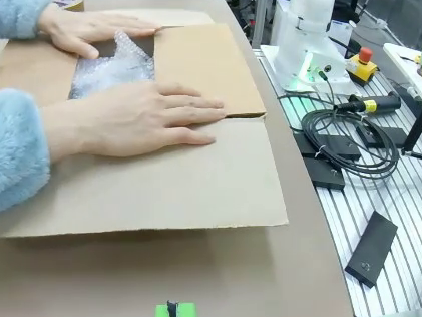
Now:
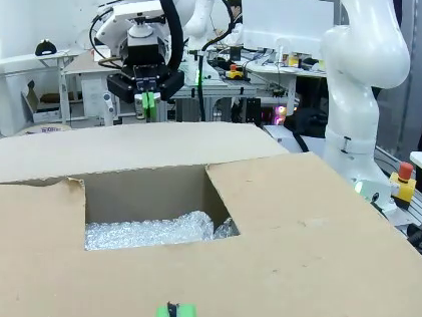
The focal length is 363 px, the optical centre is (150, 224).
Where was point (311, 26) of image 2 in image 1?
out of view
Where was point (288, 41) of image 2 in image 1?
out of view
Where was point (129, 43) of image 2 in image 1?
out of view
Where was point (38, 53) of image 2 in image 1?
out of view
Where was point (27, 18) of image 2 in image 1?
out of view
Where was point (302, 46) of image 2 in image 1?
out of view
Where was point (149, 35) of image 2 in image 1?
out of view
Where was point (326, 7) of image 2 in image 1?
out of view
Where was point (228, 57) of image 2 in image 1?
out of view
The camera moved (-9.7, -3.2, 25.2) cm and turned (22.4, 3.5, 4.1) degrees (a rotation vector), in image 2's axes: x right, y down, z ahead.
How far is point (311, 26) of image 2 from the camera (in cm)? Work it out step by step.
In image 1: out of view, so can't triangulate
Estimated depth ≈ 184.9 cm
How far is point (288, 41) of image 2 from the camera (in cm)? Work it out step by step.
In image 1: out of view, so can't triangulate
Estimated depth ≈ 192.3 cm
